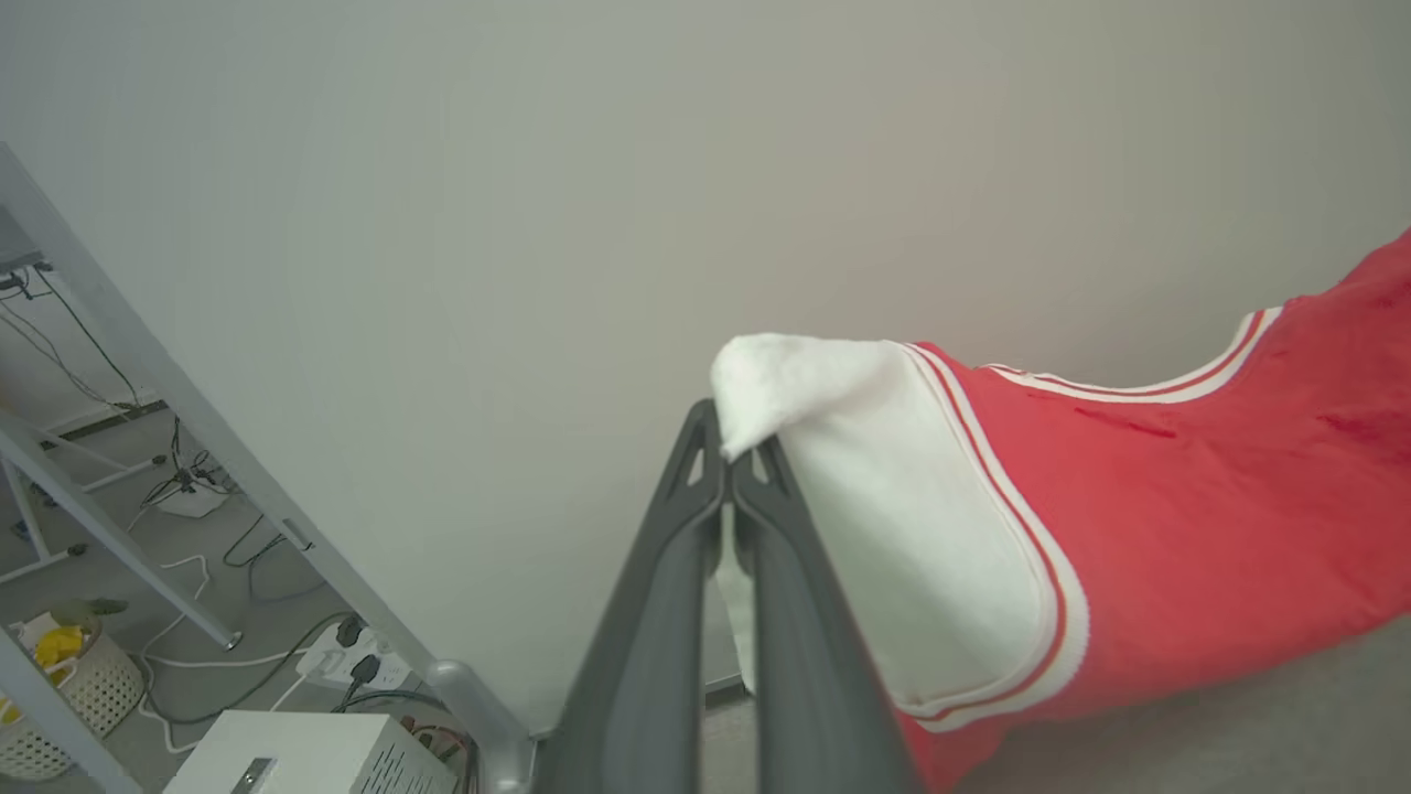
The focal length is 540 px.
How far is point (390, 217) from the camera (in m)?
0.31
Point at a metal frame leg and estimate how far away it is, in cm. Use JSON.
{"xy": [197, 399], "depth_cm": 35.0}
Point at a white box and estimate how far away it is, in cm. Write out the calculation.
Pixel: (320, 754)
Edge pixels: (192, 752), (431, 752)
Apparent span = 431 − 192 = 239 px
Actual span ≈ 26.2 cm
Depth = focal length × actual span / apparent span = 540 × 26.2 / 239 = 59.2 cm
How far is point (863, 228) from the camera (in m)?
0.35
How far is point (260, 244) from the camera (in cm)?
31.1
